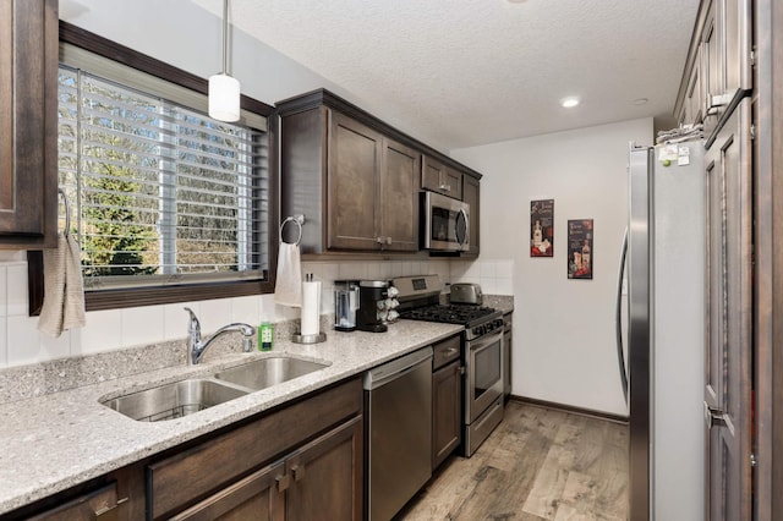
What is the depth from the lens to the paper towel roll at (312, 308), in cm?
218.0
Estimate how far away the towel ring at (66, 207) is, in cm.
121.8
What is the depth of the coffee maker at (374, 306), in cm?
250.3
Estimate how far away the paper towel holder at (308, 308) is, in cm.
217.0
